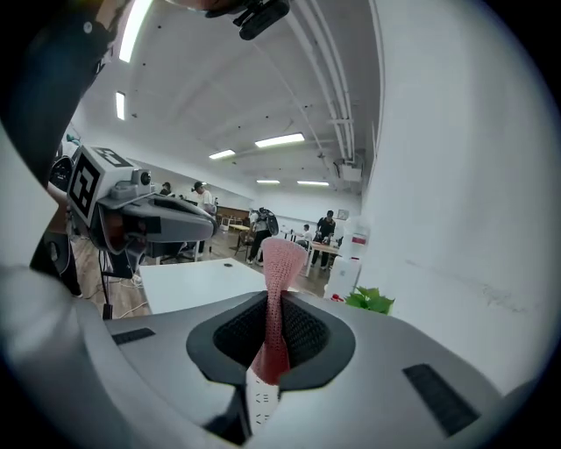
**Question:** Let me know the depth of the cloth at (283, 262). In metres, please. Just the number.
**Answer:** 0.11

**Question:** What distance separates pixel (259, 195) from the camera, in metres? Just the number.
**Answer:** 5.53

**Question:** how far behind pixel (342, 283), depth-wise, is pixel (333, 167), in metres? Just the number.
**Answer:** 2.44

